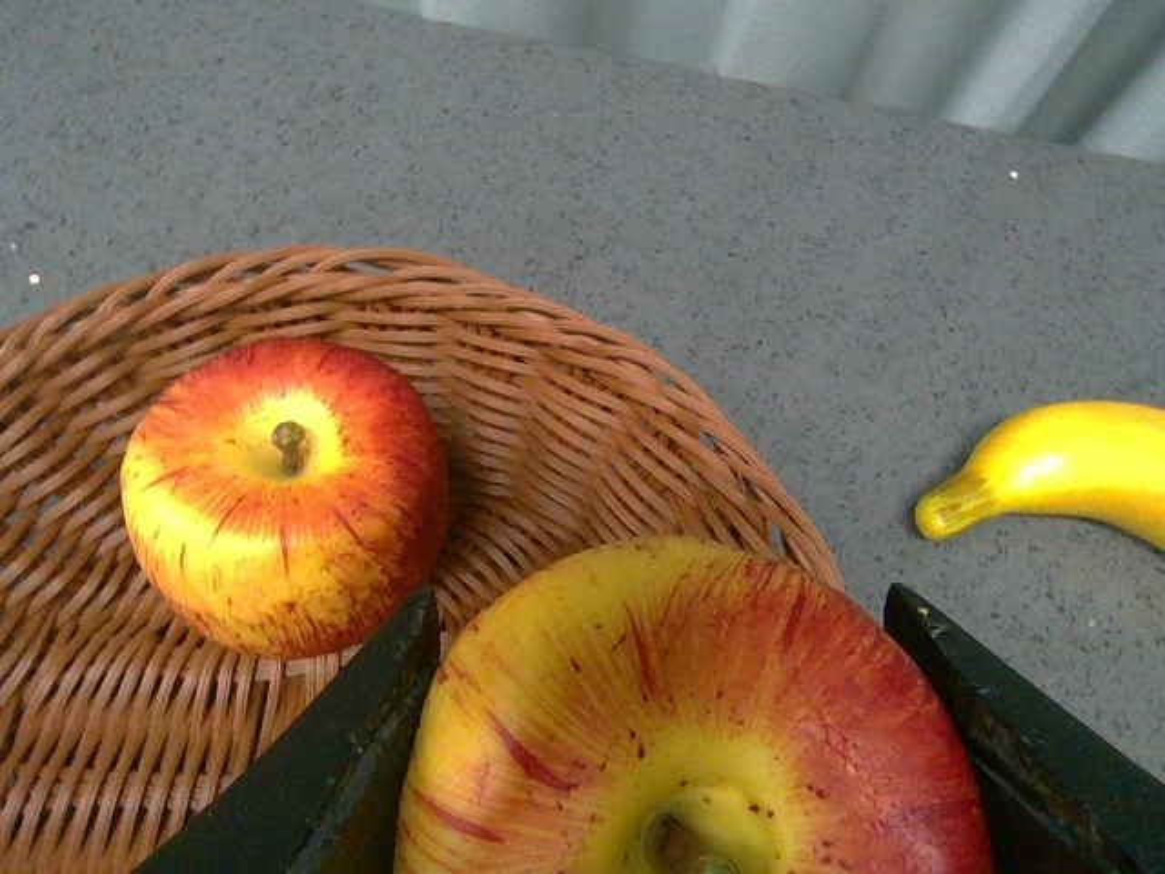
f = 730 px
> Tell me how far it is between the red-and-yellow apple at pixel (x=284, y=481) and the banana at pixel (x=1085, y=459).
24.2 cm
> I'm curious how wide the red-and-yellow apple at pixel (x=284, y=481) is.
6.7 cm
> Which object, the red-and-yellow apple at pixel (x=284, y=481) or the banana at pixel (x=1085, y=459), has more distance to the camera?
the banana
